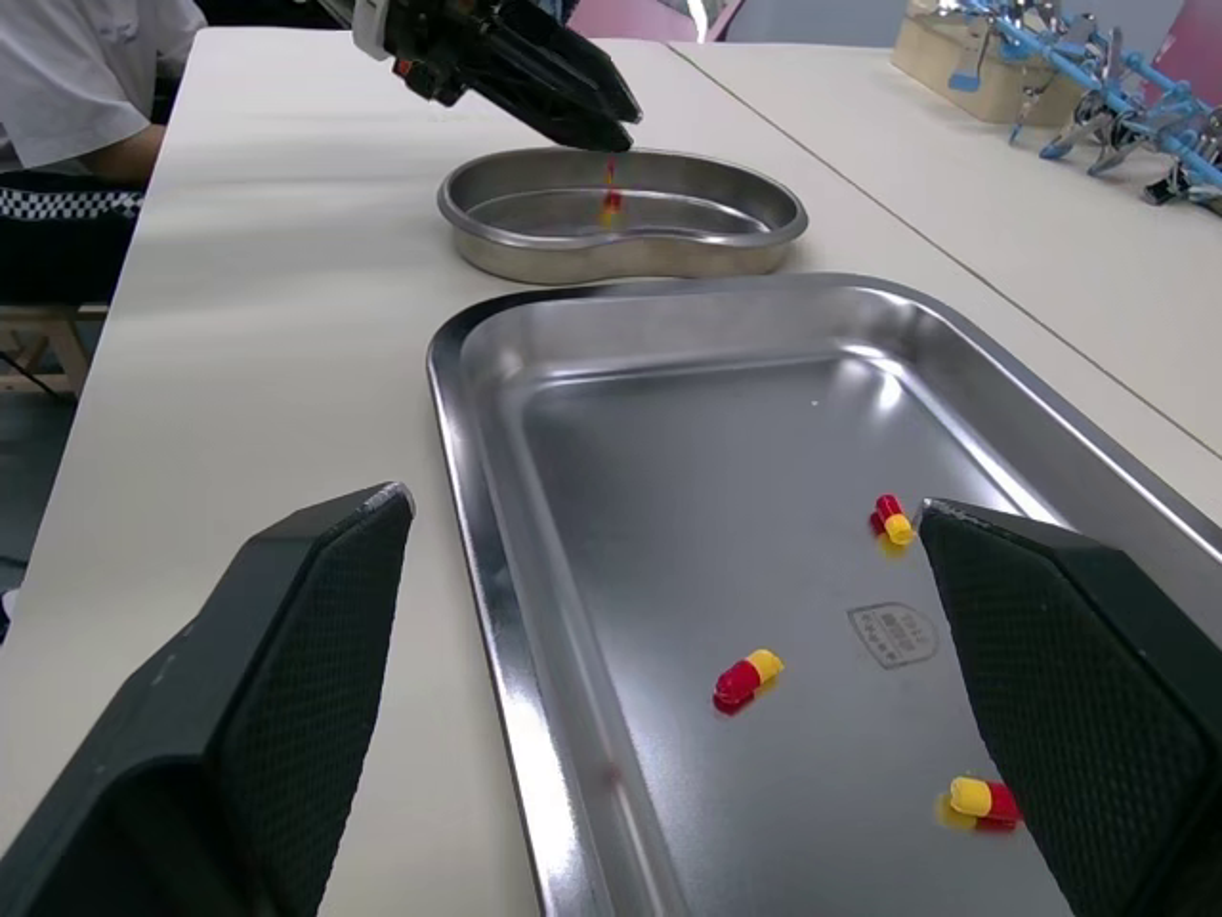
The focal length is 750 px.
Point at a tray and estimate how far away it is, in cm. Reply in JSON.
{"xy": [736, 205], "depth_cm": 40.6}
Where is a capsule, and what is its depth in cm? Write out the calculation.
Position in the image: (760, 667)
Edges: (718, 701), (774, 653)
Size in pixels = √((774 - 718)² + (701 - 653)²) = 74 px
Actual size ≈ 1.9 cm
Distance = focal length · actual size / size in pixels = 750 · 1.9 / 74 = 19.3 cm
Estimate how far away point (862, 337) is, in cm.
31.0
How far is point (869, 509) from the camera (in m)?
0.24
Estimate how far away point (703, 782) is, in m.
0.17
